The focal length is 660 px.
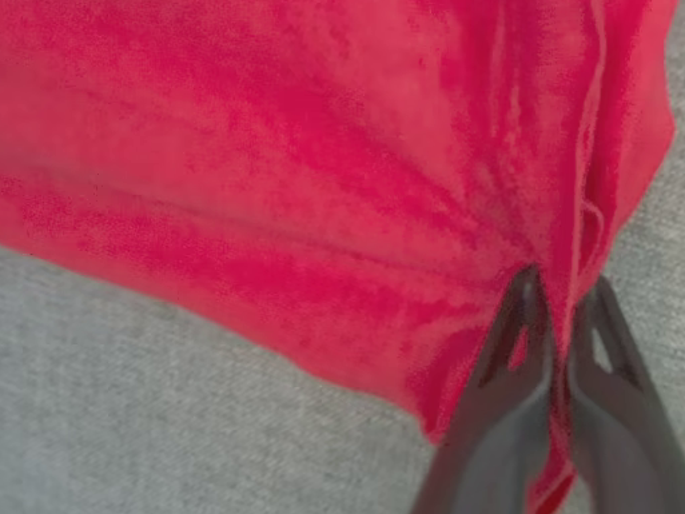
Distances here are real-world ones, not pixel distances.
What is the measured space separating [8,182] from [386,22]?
3.14 inches

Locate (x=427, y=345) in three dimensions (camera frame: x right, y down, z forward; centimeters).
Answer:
(1.4, 1.5, 11.2)

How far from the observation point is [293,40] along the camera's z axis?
0.114 m

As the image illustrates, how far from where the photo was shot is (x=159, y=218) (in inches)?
5.17

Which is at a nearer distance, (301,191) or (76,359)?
(301,191)

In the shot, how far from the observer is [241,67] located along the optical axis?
0.120m

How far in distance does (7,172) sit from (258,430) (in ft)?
0.221

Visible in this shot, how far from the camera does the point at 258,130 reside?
121 millimetres

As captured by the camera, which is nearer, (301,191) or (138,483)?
(301,191)

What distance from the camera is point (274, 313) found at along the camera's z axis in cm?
12.4

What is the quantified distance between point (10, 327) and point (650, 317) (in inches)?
4.98

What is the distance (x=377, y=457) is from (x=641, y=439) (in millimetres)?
67

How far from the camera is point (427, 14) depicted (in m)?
0.105

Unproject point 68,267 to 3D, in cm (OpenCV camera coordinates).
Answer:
(-4.9, 0.2, 14.1)

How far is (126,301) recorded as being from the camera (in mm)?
142

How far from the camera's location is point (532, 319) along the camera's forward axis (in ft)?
0.290

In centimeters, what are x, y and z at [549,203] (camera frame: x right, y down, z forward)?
(3.0, -0.8, 9.4)

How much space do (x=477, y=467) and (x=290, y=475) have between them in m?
0.072

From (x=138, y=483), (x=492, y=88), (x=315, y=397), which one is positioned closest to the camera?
(x=492, y=88)

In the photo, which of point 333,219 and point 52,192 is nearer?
point 333,219

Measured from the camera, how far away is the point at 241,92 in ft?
0.398

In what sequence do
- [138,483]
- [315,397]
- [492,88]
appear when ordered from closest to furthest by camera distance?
[492,88] → [315,397] → [138,483]
